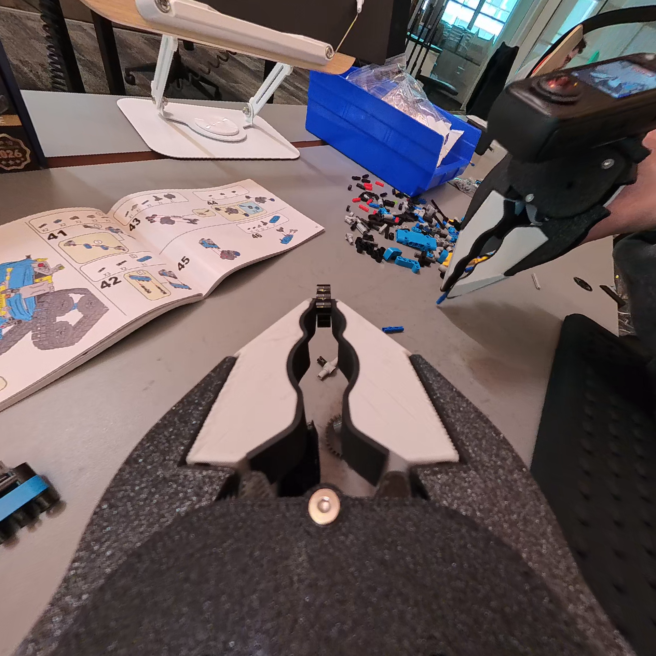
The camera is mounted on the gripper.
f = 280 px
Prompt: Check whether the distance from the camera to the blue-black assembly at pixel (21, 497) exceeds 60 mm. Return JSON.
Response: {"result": true}

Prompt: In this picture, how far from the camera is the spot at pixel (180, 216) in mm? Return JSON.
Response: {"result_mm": 260}

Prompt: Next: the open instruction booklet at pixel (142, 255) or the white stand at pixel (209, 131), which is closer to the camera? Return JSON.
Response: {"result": "open instruction booklet"}

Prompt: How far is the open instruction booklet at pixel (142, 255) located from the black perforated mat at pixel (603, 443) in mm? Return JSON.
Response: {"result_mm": 416}

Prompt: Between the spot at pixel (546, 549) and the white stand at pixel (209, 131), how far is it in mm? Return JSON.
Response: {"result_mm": 522}

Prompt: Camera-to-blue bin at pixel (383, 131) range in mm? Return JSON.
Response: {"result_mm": 457}

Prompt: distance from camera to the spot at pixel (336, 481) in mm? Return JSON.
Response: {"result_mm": 175}

